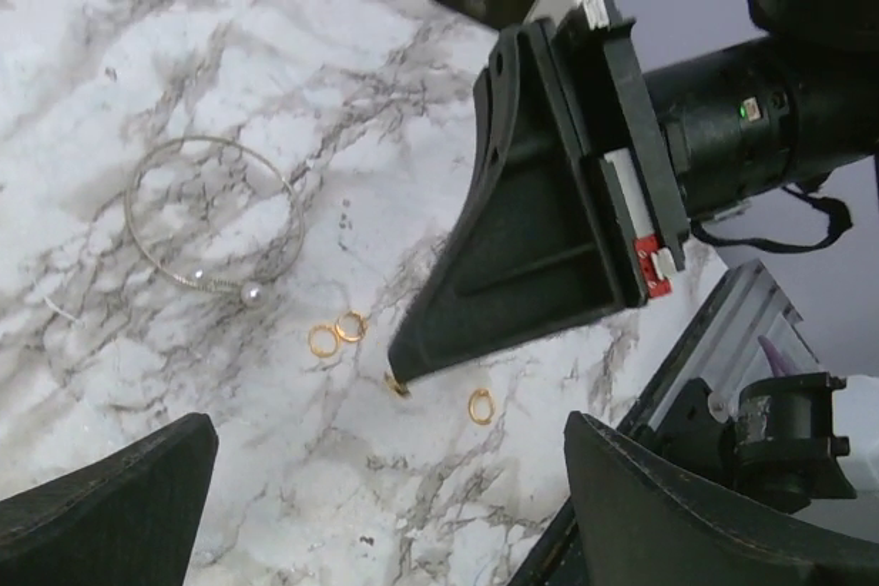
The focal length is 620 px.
**Is the gripper going to be short of the pearl @ (x=254, y=293) even after moving 340 millimetres in the direction it points? Reply YES or NO.**
NO

**Give the lateral move that would center the gripper on the pearl @ (x=254, y=293).**
92 millimetres left

